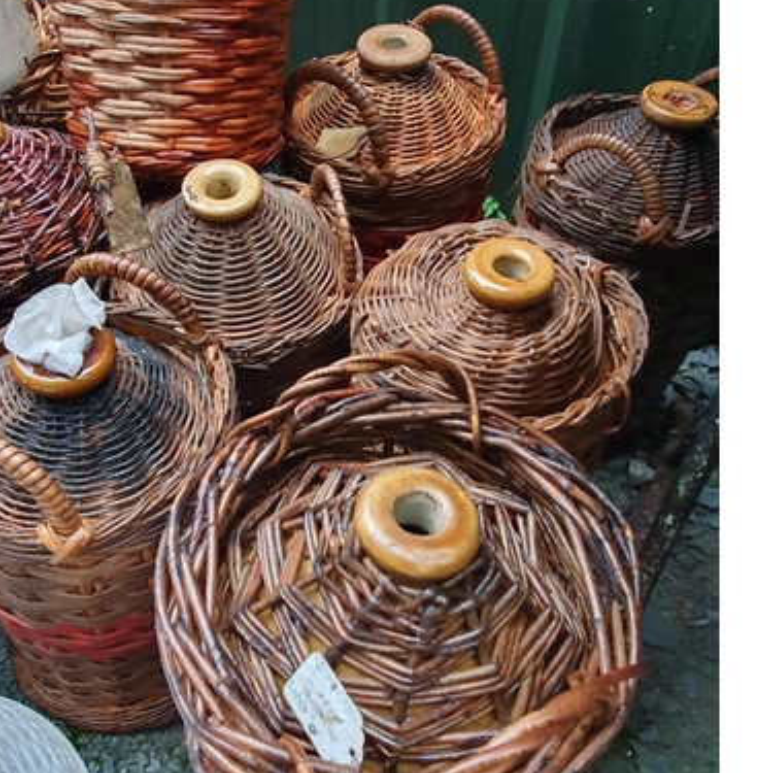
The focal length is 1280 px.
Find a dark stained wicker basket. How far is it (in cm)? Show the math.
Position in the image: (83, 497)
Endpoints: (54, 716), (112, 258)
Size in the image = sqrt((112 - 54)^2 + (716 - 258)^2) = 462 px
Real size ≈ 41.8 cm
Distance from the camera = focal length * real size / size in the image = 1280 * 41.8 / 462 = 115.8 cm
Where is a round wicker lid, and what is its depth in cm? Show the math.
Position in the image: (386, 633)
Endpoints: (184, 489), (605, 745)
Size in the image = sqrt((605 - 184)^2 + (745 - 489)^2) = 493 px
Real size ≈ 37.9 cm
Distance from the camera = focal length * real size / size in the image = 1280 * 37.9 / 493 = 98.4 cm
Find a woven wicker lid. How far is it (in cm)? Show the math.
Position in the image: (254, 256)
Endpoints: (145, 213), (353, 291)
Size in the image = sqrt((353 - 145)^2 + (291 - 213)^2) = 222 px
Real size ≈ 24.1 cm
Distance from the camera = focal length * real size / size in the image = 1280 * 24.1 / 222 = 139.0 cm
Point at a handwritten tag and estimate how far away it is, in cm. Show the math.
Position in the image: (326, 712)
Endpoints: (301, 664), (357, 767)
Size in the image = sqrt((357 - 301)^2 + (767 - 664)^2) = 117 px
Real size ≈ 8.5 cm
Distance from the camera = focal length * real size / size in the image = 1280 * 8.5 / 117 = 93.0 cm
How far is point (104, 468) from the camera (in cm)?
114.7
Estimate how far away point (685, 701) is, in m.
1.556
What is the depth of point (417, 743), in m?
0.955
